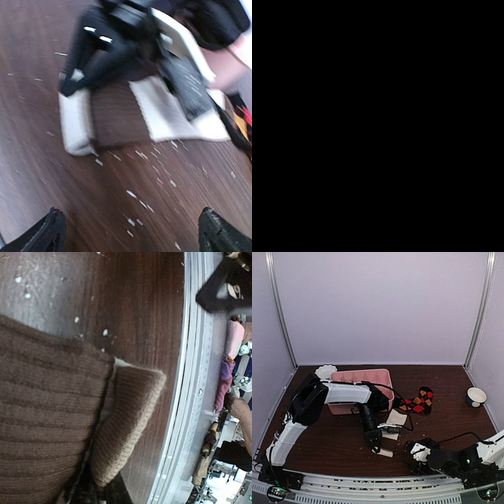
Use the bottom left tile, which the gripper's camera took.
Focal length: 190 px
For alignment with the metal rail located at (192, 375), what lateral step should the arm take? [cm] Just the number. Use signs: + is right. +10.5
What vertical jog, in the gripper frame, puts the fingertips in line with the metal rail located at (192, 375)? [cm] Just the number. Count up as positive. +0.4
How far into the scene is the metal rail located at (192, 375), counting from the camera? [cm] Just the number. 19.9
